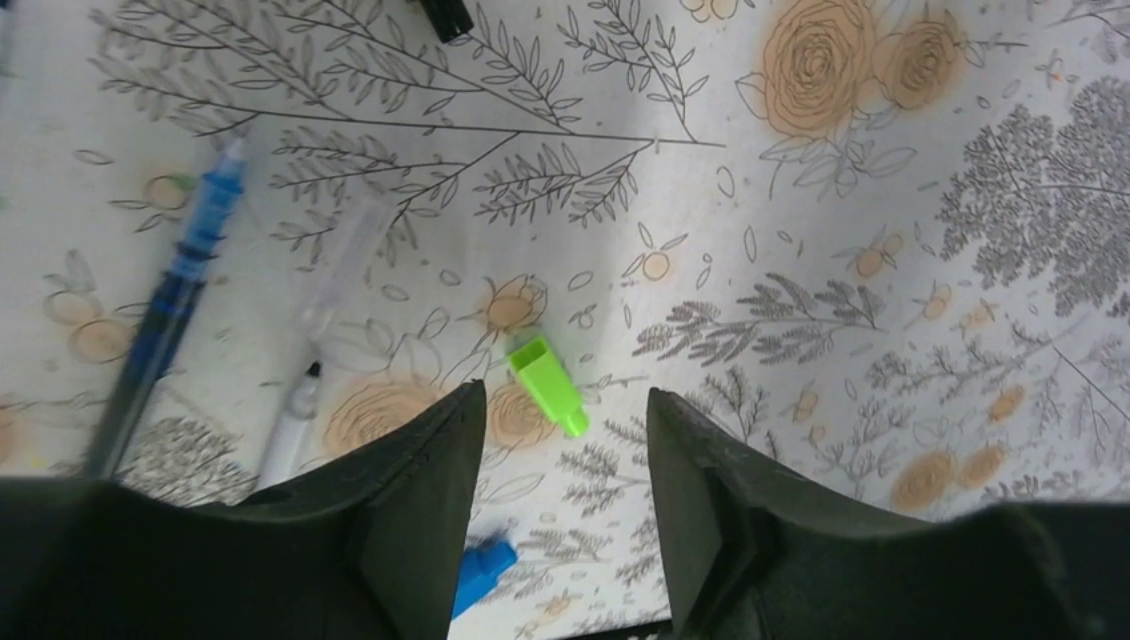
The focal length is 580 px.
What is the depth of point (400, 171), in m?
0.147
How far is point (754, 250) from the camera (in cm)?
19.3
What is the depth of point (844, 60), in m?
0.174
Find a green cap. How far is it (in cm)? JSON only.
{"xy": [535, 366], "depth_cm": 17.2}
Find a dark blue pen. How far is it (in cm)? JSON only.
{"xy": [175, 299], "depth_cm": 13.5}
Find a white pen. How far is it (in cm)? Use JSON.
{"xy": [300, 412], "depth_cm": 15.8}
